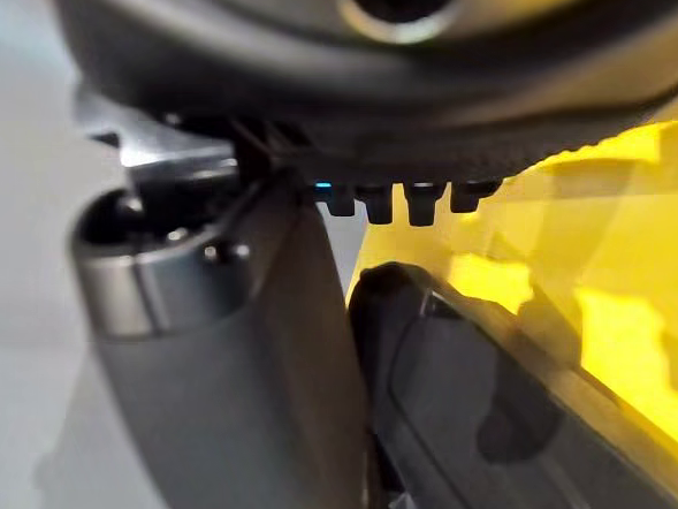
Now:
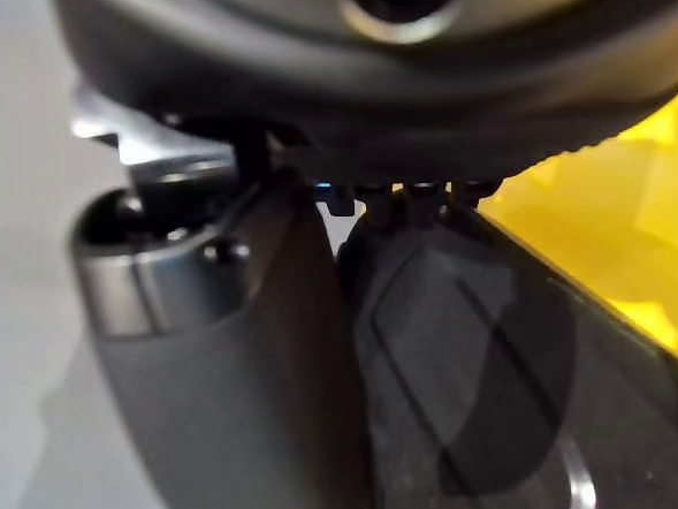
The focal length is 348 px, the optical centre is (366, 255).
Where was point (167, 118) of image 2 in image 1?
on the gripper
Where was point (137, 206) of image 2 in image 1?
on the gripper
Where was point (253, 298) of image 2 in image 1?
on the gripper
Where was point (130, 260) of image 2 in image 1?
on the gripper
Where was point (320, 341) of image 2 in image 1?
on the gripper
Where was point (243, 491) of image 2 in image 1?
on the gripper
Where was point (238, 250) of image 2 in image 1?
on the gripper
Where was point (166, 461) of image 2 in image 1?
on the gripper
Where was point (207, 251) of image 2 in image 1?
on the gripper
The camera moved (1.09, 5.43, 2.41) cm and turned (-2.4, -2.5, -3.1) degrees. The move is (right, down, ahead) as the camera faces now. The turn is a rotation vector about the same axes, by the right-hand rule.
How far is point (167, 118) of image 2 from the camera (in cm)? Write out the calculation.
Same point in image 1: it moves with the camera, so can't triangulate
Depth by eye ≈ 5.6 cm
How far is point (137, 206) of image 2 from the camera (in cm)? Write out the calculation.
Same point in image 1: it moves with the camera, so can't triangulate
Depth by eye ≈ 5.4 cm
